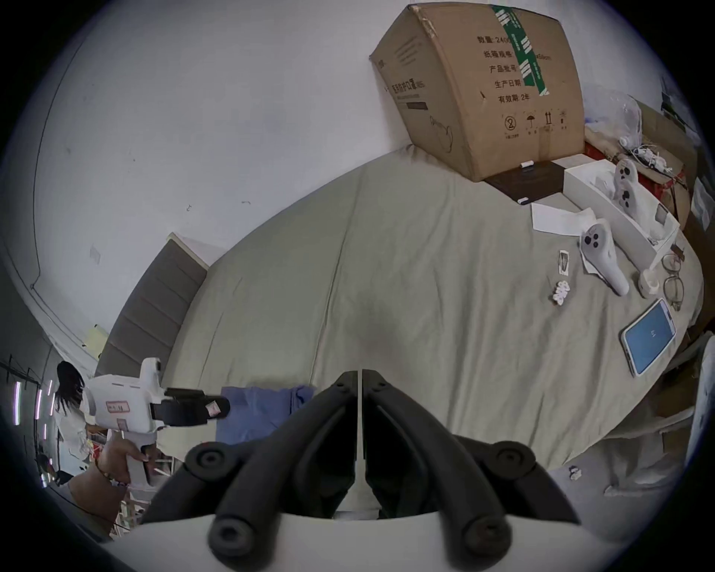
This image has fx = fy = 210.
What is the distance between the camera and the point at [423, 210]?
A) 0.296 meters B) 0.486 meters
B)
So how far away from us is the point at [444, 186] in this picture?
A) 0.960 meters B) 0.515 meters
B)
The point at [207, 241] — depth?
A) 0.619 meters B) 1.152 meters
B)
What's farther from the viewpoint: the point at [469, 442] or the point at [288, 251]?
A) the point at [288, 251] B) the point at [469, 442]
A)
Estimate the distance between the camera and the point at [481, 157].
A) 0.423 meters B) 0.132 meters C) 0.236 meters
A)
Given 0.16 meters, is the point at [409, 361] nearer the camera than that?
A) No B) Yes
A)
